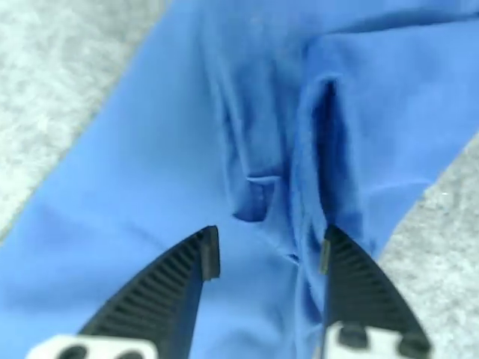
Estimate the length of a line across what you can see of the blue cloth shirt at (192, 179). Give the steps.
True span ≈ 16.8 cm
Opposite edges: (46, 179), (435, 179)
Span in the image = 435 - 46 = 389 px
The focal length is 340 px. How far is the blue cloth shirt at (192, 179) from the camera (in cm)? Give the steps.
Depth = focal length × true span / span in the image = 340 × 16.8 / 389 = 14.7 cm
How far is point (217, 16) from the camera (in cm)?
12.9
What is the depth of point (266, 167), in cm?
14.6
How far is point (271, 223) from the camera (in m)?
0.149
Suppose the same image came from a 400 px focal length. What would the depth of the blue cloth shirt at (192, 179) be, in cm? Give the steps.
Depth = focal length × true span / span in the image = 400 × 16.8 / 389 = 17.3 cm
